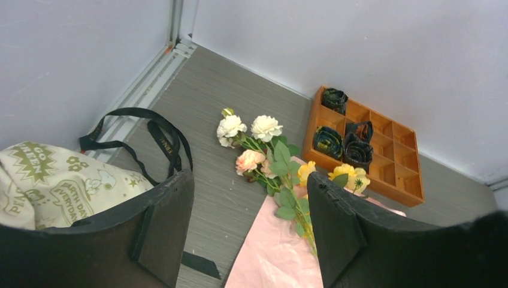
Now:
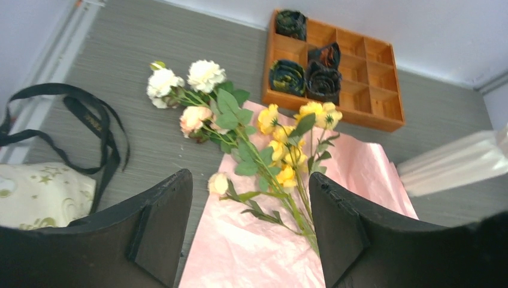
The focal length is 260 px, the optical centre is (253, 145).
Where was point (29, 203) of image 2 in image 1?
[121, 198]
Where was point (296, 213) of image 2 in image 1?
hidden
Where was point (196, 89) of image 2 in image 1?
[256, 137]
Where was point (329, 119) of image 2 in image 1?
[358, 182]
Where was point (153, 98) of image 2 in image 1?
[221, 137]
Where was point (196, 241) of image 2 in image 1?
[235, 268]
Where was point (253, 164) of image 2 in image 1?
[291, 210]
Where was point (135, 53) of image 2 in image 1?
[207, 97]
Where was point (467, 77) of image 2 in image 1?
[479, 173]
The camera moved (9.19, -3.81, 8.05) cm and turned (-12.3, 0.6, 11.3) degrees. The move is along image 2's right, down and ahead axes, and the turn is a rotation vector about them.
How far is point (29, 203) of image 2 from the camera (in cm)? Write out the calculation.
Same point in image 1: (121, 198)
Lens distortion: small
With the camera's turn undone = (121, 198) rotated by (12.3, -0.6, -11.3) degrees = (129, 166)
Shift in x = 129 − 29 = 100 px
Pixels from centre = 129 − 253 = -124 px
Depth = (focal length × move right − pixels from centre × move ahead) ÷ shift = (260 × 9.19 − (-124) × 8.05) ÷ 100 = (2389.4 − (-998.2)) ÷ 100 = 3387.6 ÷ 100 = 33.9 cm
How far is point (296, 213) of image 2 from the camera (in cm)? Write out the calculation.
Same point in image 1: hidden, so can't triangulate
Depth by eye ≈ 48.1 cm
